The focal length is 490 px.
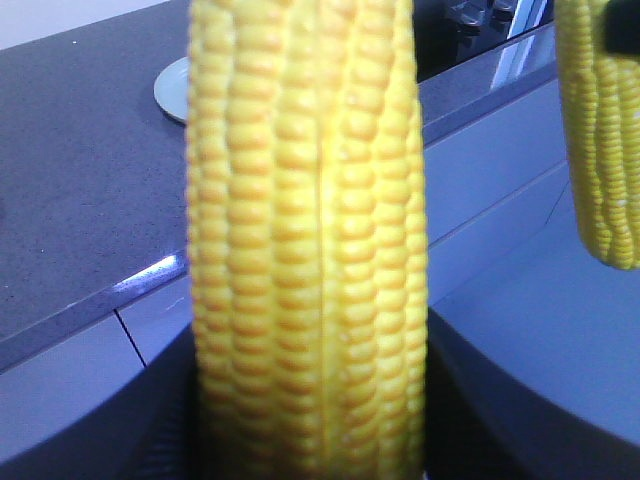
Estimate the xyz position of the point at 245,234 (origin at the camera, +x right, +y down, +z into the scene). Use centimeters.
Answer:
(-1.1, 0.3, 8.6)

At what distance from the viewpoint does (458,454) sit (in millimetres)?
62

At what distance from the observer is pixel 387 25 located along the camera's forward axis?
0.09 meters

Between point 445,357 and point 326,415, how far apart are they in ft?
0.08

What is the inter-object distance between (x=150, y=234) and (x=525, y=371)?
104.0 cm

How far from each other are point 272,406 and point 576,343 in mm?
1403

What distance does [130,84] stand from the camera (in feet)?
2.44

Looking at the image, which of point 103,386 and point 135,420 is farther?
point 103,386

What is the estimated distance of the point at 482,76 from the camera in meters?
0.77

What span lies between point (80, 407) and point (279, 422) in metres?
0.64

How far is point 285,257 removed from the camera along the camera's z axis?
0.09 m

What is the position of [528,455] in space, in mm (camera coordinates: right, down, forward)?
(29, 32, 66)

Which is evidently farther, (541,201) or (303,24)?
(541,201)

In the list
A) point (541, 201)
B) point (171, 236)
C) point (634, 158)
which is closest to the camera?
point (634, 158)

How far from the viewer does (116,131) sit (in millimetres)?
670

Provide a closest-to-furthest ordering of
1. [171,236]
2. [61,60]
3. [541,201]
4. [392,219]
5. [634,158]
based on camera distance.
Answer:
1. [392,219]
2. [634,158]
3. [171,236]
4. [61,60]
5. [541,201]

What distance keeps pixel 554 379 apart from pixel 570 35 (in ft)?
3.89

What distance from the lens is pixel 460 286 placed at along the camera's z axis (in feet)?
4.36

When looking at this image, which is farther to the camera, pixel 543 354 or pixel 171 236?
pixel 543 354

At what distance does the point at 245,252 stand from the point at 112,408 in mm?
33

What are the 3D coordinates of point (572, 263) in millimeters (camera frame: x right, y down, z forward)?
(759, 129, 1422)

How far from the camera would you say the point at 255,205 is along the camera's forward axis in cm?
8.5

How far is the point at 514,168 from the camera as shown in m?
0.98
